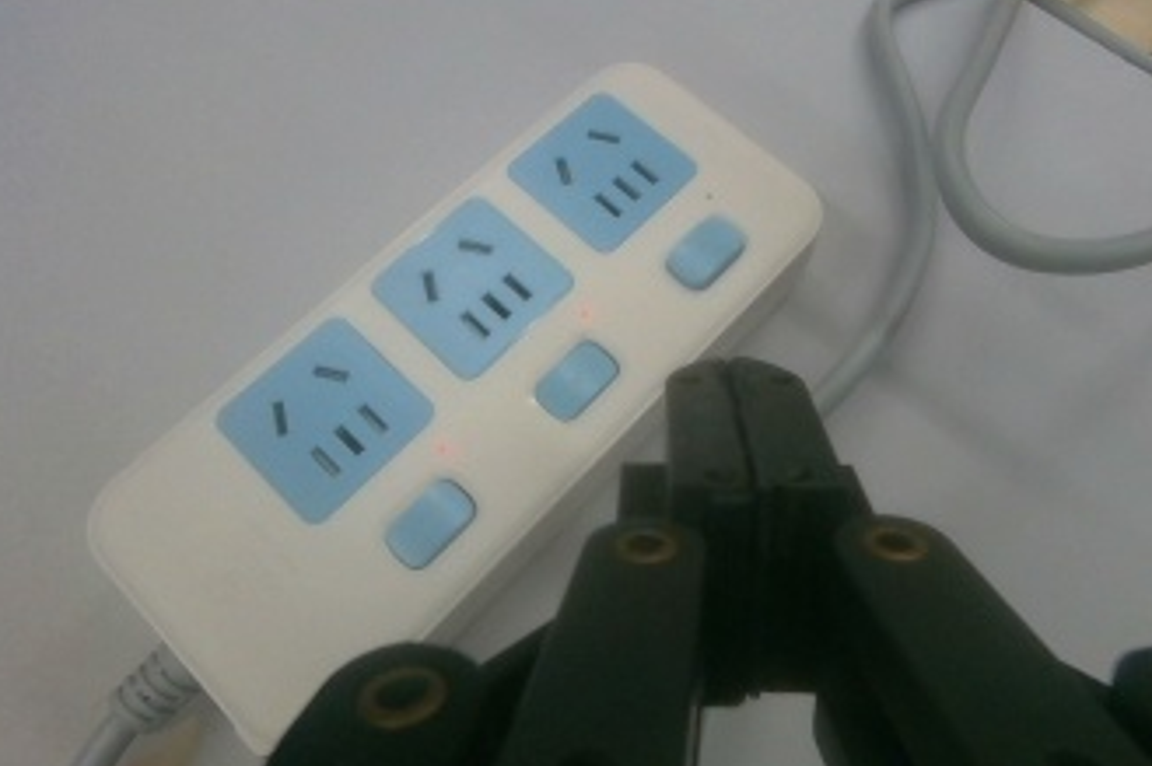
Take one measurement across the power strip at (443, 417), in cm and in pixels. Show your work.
Actual size: about 16.4 cm
Edge pixels: (174, 648), (757, 151)
Size in pixels = sqrt((757 - 174)^2 + (648 - 151)^2) = 766 px
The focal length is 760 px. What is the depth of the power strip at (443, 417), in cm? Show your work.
Distance = focal length * actual size / size in pixels = 760 * 16.4 / 766 = 16.3 cm
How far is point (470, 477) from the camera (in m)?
0.157
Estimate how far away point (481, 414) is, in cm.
16.2
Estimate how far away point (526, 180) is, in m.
0.181
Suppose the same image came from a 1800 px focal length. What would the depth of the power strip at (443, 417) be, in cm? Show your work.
Distance = focal length * actual size / size in pixels = 1800 * 16.4 / 766 = 38.5 cm
